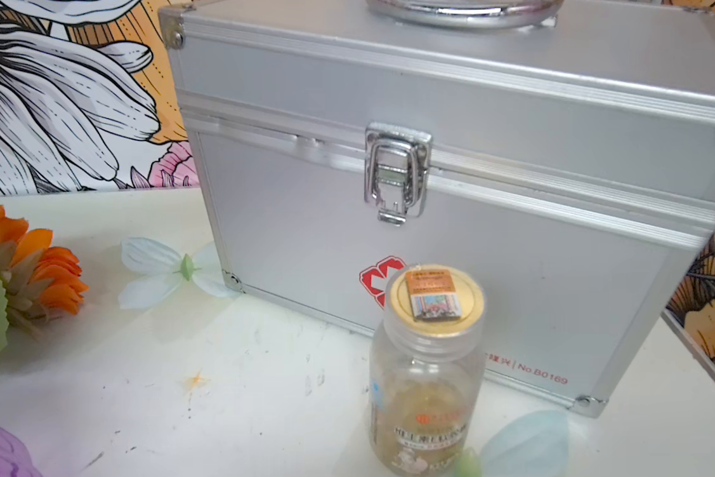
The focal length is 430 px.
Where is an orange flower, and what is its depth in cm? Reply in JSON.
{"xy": [37, 269], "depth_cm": 25.1}
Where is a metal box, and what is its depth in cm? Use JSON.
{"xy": [544, 155], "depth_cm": 16.8}
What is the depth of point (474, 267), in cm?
20.9
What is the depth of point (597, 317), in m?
0.20
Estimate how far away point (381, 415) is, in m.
0.19
